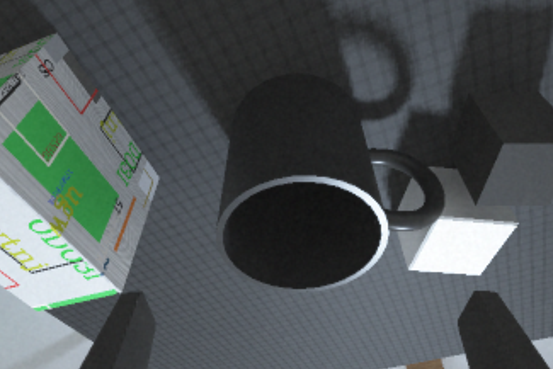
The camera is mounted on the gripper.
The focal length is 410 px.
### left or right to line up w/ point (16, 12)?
Left

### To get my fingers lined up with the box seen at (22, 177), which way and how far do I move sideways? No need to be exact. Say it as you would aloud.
Left eleven centimetres

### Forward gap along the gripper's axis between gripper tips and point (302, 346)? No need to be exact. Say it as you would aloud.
Fifteen centimetres

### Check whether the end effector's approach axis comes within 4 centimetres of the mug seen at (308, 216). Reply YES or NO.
NO

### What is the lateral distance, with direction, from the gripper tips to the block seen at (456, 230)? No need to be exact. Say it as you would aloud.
Right nine centimetres

